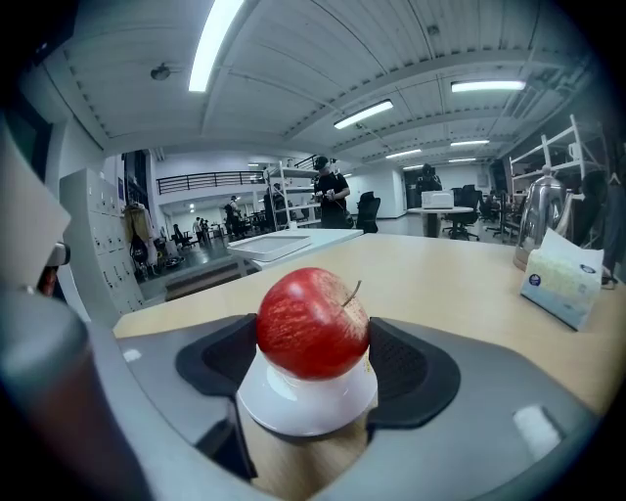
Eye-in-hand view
Q: What is the direct line distance between the surface at x=201, y=282 and the red apple at x=313, y=324? Answer in a sentence.
A: The segment joining the surface at x=201, y=282 and the red apple at x=313, y=324 has a length of 2.61m.
Q: Give the depth of the surface at x=233, y=263 relative to the camera. Answer in a sentence.
A: In this image, the depth of the surface at x=233, y=263 is roughly 2.54m.
Q: From this vantage point, how far off is the red apple at x=313, y=324? Answer in a sentence.
A: The camera is separated from the red apple at x=313, y=324 by 0.07m.
Q: Which has the larger distance to the camera, the surface at x=190, y=172 or the surface at x=201, y=282? Answer in a sentence.
A: Checking the surface at x=190, y=172 against the surface at x=201, y=282, the farther from the camera turns out to be the surface at x=190, y=172.
Q: Which sits in front relative to the camera, the surface at x=246, y=131 or the surface at x=258, y=117? Answer in a sentence.
A: In this photo, of the surface at x=246, y=131 and the surface at x=258, y=117, the one closer to the camera is the surface at x=258, y=117.
Q: Is the surface at x=345, y=112 nearer the camera than the surface at x=250, y=331, or is it the reverse? Answer in a sentence.
A: Of the surface at x=345, y=112 and the surface at x=250, y=331, the shallower in depth is the surface at x=250, y=331.
